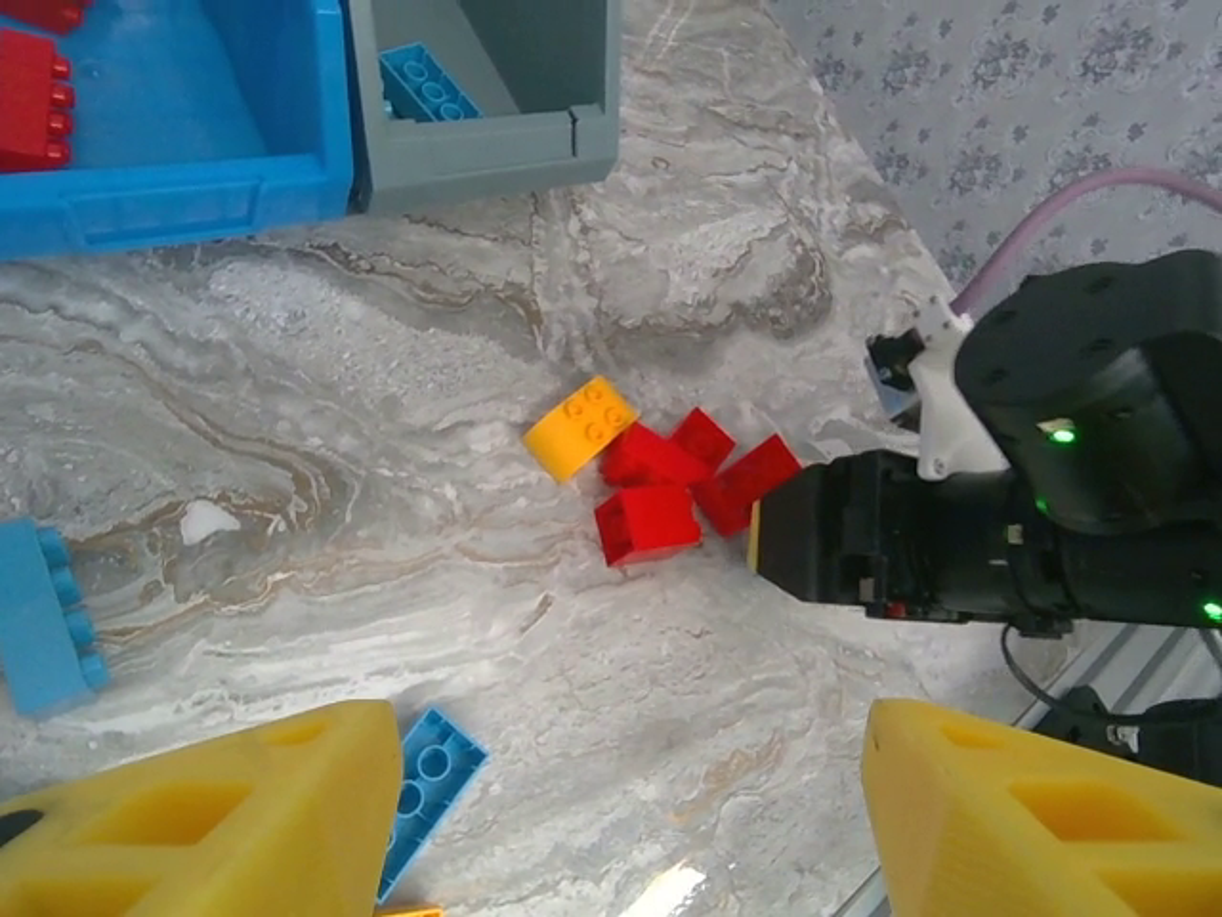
In an unmirrored copy of the camera image, which side of the blue brick @ (52, 667) would the yellow-orange lego @ (579, 428) appear on: right or left?
right
In this photo, which way should my eyes move to go from the blue brick @ (52, 667) to the yellow-orange lego @ (579, 428), left or right?
right
Consider two claims. First: the blue brick @ (52, 667) is farther from the lens than the yellow-orange lego @ (579, 428). Second: the yellow-orange lego @ (579, 428) is farther from the lens than the blue brick @ (52, 667). Which one is correct, the first claim or the second claim?
the second claim
